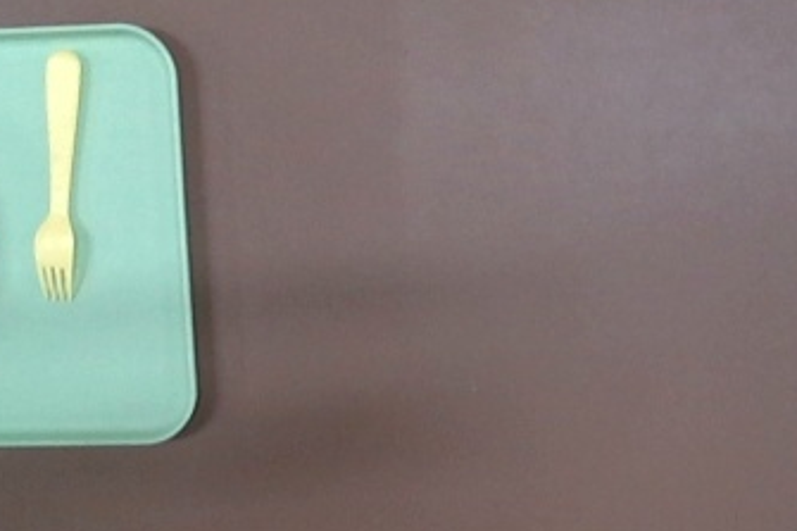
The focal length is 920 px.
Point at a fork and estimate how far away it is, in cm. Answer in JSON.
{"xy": [55, 236], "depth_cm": 58.2}
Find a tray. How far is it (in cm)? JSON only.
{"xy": [13, 367], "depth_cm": 59.7}
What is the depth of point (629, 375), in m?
0.581
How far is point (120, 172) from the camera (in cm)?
57.9
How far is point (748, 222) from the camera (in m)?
0.567
